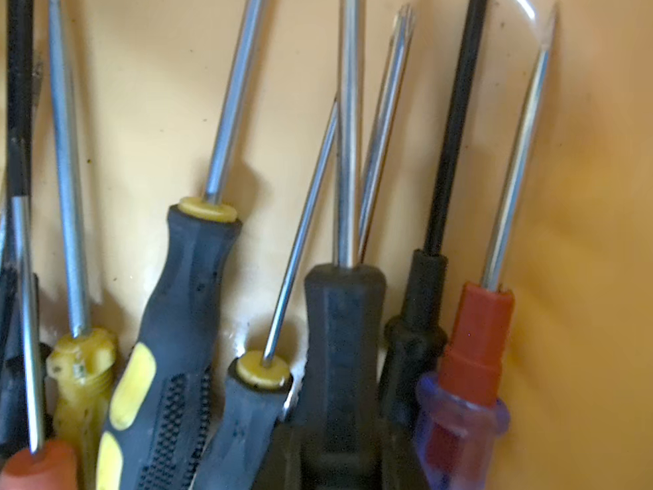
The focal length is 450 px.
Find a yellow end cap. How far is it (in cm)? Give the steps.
Pixel: (260, 376)
Edge pixels: (237, 362), (287, 379)
Span in pixels = sqrt((287 - 237)^2 + (379 - 362)^2) = 53 px
Real span: about 1.4 cm
Depth = focal length * real span / span in pixels = 450 * 1.4 / 53 = 11.9 cm
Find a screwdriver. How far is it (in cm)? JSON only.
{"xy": [159, 410], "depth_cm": 10.7}
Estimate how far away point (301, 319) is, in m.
0.125
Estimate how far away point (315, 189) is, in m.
0.116
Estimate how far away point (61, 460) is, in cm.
10.9
